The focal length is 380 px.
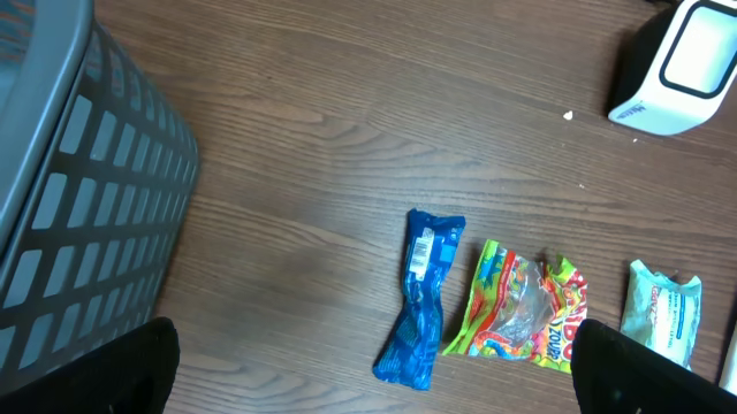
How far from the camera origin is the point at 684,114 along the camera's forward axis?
0.394 meters

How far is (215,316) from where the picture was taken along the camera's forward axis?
396 mm

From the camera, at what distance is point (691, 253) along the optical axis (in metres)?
0.446

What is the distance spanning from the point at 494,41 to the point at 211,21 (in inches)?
12.71

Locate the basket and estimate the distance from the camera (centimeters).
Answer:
(81, 207), 20.1 centimeters

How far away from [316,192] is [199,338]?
198 millimetres

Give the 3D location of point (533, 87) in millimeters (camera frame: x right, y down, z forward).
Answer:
(193, -142, 439)

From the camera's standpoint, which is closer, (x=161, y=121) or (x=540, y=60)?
(x=161, y=121)

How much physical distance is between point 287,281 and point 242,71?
0.235m

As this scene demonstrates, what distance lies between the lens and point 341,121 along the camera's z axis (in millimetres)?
417

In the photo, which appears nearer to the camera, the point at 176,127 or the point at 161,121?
the point at 161,121

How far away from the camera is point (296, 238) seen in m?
0.407

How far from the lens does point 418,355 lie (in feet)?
1.247

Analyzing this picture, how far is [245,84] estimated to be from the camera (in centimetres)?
41.0

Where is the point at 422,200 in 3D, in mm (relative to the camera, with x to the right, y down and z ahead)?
(58, -8, 421)

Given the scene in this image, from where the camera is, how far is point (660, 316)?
0.396 metres

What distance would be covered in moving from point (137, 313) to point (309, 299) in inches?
6.30

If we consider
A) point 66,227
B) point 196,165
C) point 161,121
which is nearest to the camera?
point 66,227
